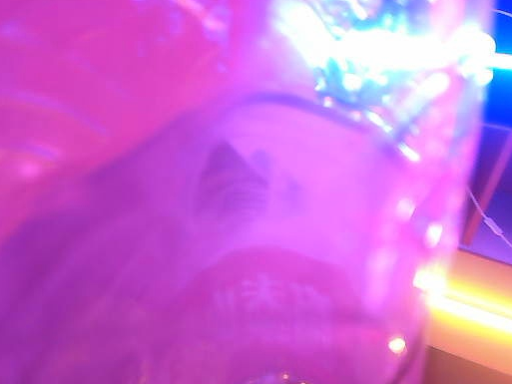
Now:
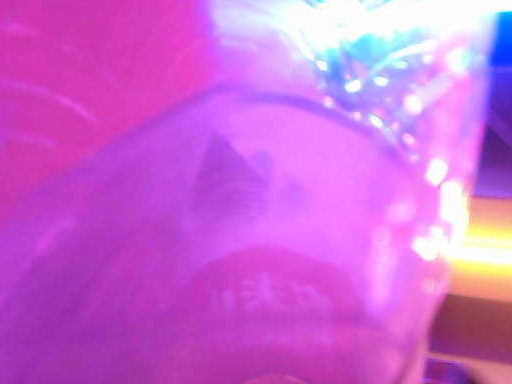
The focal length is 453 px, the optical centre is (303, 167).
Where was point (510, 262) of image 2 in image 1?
[444, 307]
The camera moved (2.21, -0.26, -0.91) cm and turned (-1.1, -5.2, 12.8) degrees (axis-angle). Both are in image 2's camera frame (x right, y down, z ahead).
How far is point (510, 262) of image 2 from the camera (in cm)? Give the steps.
Same point in image 1: (444, 307)
Lens distortion: small
Without the rotation = (444, 307) rotated by (1.1, 5.2, -12.8) degrees = (517, 262)
Shift in x = 517 - 510 = 7 px, too small to triangulate
Depth ~ 146.1 cm
